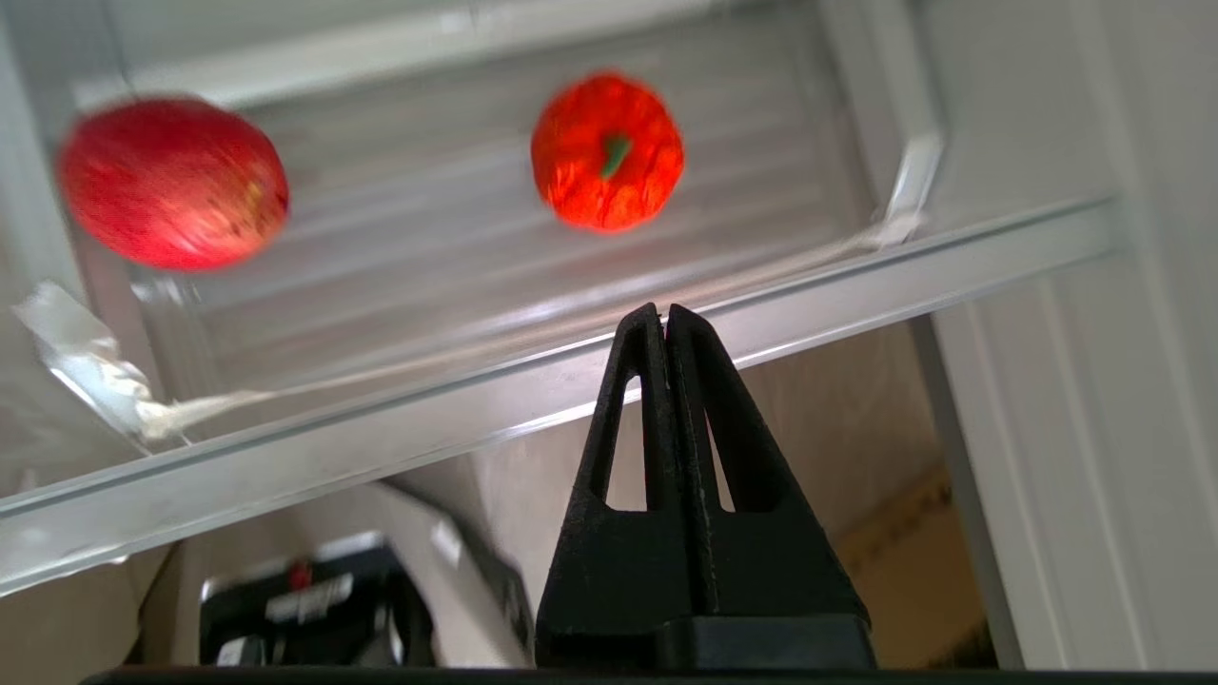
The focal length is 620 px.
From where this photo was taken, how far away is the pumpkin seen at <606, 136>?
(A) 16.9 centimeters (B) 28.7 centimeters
(B) 28.7 centimeters
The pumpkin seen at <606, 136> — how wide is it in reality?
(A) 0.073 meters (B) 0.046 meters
(A) 0.073 meters
